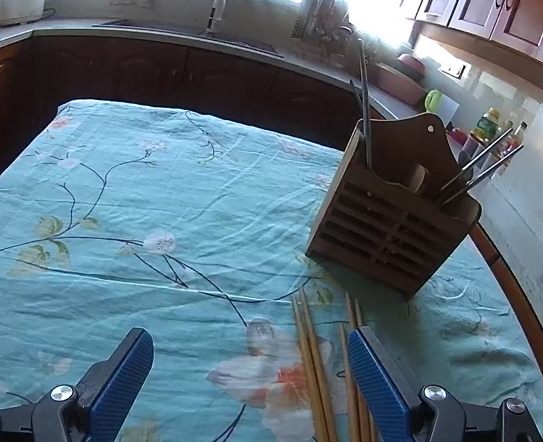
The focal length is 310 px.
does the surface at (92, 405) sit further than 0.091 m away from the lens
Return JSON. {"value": false}
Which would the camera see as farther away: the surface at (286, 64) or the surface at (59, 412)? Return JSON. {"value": "surface at (286, 64)"}
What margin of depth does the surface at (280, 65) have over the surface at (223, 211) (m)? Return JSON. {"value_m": 0.77}
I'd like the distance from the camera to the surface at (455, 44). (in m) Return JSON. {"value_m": 1.25}
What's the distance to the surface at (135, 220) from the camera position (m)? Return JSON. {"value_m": 0.28}
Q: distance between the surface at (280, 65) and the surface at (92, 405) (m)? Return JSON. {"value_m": 1.24}
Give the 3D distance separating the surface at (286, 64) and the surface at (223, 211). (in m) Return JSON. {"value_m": 0.98}
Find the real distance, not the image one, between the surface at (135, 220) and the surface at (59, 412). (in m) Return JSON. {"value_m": 0.25}
